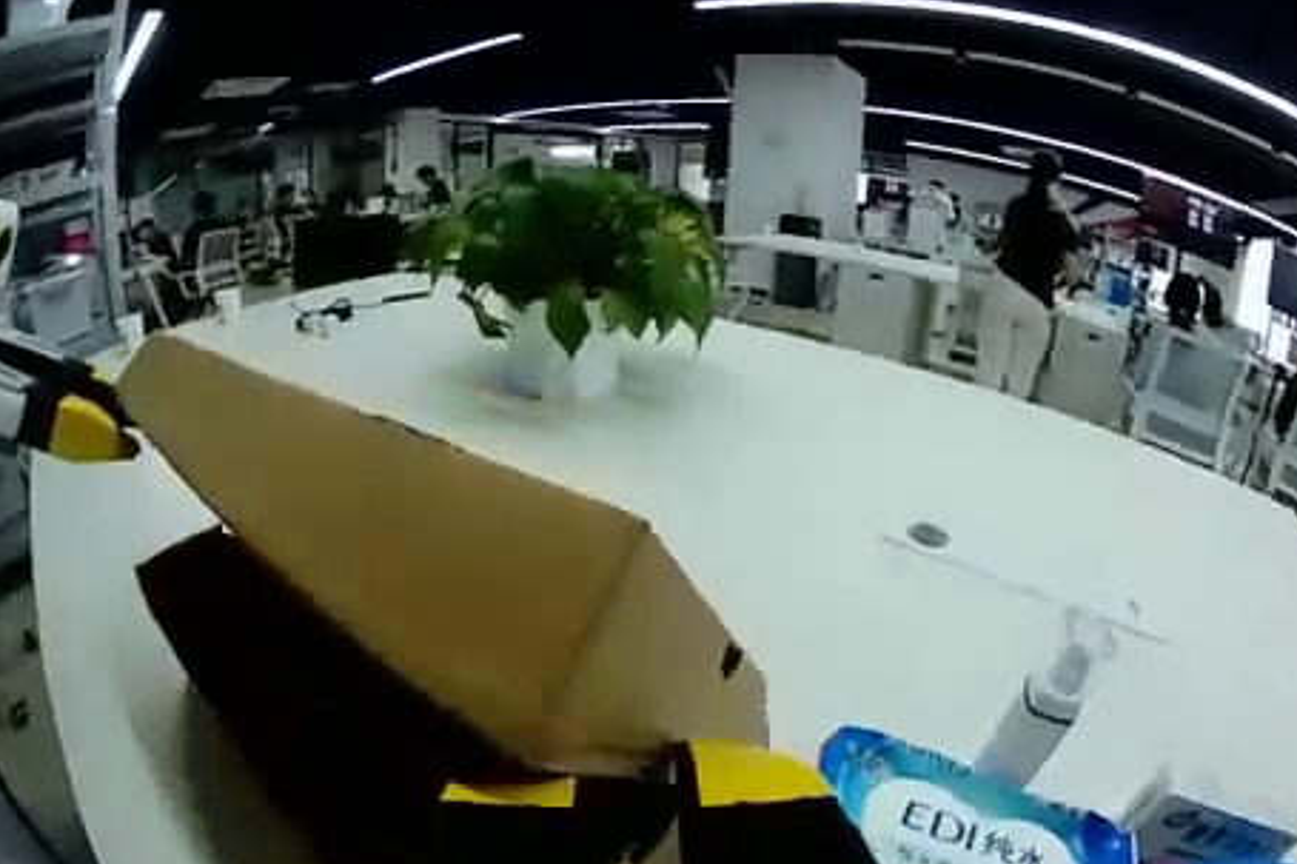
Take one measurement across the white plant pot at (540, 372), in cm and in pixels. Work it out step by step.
Physical size: about 13.7 cm
Edge pixels: (508, 349), (619, 349)
Size in the image = 619 - 508 = 111 px
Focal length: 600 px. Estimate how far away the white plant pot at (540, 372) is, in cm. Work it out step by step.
Distance = focal length * physical size / size in the image = 600 * 13.7 / 111 = 74.1 cm
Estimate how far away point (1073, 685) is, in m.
0.194
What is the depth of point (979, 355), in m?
2.448
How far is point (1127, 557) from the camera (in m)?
0.449
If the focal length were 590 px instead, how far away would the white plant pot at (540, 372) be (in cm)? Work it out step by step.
Distance = focal length * physical size / size in the image = 590 * 13.7 / 111 = 72.8 cm
